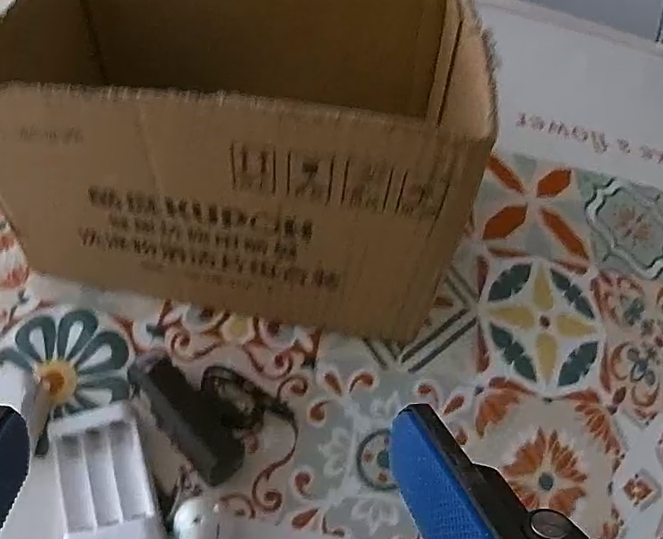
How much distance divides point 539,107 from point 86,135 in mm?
400

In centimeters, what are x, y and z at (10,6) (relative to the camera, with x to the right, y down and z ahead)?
(-16.0, -14.0, 22.5)

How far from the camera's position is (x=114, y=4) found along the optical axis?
0.298 m

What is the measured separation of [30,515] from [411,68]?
332mm

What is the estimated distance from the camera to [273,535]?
240mm

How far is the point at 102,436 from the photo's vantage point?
24.7 centimetres

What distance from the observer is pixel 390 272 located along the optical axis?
249mm

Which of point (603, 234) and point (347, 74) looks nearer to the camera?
point (347, 74)

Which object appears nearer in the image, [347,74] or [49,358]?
[49,358]

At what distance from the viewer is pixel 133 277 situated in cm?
28.8

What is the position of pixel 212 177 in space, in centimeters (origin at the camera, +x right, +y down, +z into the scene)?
(-4.7, -3.7, 21.4)

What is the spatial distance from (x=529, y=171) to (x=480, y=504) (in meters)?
0.363

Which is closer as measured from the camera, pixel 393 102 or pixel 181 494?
pixel 181 494

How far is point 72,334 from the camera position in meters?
0.290

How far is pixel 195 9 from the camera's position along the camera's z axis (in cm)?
30.1

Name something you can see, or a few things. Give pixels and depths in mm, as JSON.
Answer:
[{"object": "charger", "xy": [103, 482], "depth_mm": 235}, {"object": "box", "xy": [233, 189], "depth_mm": 218}]

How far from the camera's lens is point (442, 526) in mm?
93

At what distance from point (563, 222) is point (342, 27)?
0.207 m
